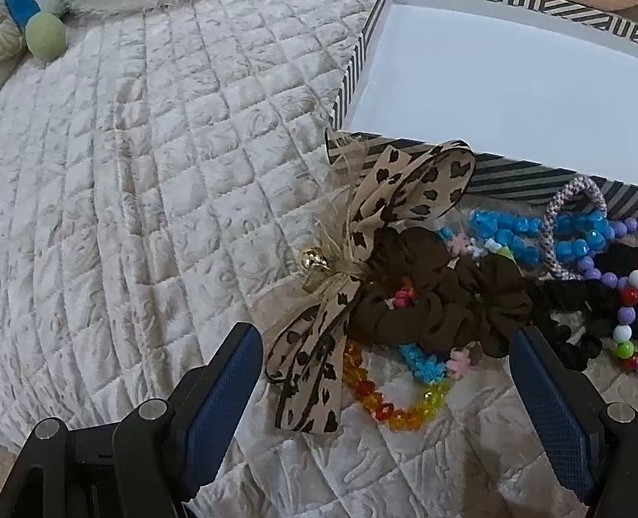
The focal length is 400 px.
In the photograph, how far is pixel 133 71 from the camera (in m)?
0.316

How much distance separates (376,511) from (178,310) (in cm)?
13.5

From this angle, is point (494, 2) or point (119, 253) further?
point (494, 2)

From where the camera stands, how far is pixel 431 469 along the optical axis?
0.490 feet

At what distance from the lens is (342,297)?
0.166 metres

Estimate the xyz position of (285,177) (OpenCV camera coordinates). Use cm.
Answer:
(-2.0, -4.8, 23.3)

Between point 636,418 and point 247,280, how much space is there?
17.6 cm

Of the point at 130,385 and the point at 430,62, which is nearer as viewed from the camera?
the point at 130,385

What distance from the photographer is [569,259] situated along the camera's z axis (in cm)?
17.3

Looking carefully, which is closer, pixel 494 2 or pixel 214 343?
pixel 214 343

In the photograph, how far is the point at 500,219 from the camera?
195 millimetres

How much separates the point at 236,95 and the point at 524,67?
227mm

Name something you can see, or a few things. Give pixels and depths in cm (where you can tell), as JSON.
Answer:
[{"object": "cream quilted bedspread", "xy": [118, 174], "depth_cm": 25.0}, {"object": "brown scrunchie", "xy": [436, 297], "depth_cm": 15.2}, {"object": "orange bead bracelet", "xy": [384, 403]}, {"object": "leopard-print bow", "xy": [368, 202], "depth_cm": 16.9}]

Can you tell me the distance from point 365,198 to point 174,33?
1.026 ft

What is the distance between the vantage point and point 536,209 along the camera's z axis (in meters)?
0.202

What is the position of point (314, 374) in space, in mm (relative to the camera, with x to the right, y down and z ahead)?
(-3, 45, 150)

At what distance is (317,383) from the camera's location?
149mm

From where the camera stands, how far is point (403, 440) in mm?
156
